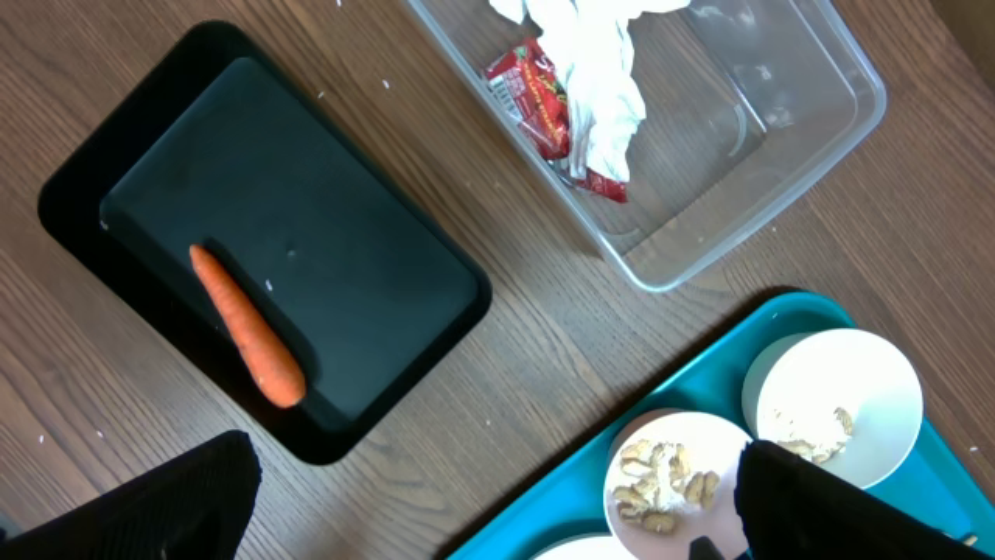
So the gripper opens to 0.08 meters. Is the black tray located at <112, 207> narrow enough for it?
no
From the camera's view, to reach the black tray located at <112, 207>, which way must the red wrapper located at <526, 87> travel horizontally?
left
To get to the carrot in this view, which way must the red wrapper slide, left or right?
left
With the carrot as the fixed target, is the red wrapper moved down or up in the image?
down
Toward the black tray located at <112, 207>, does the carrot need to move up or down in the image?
up
